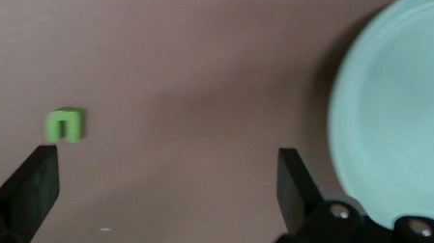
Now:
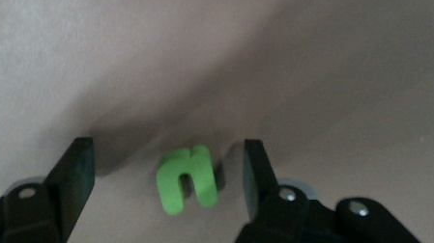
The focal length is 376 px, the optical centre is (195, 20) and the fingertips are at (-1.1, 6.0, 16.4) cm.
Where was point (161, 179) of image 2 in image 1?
[49, 120]
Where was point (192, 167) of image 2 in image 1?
[68, 117]
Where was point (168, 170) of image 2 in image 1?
[52, 116]
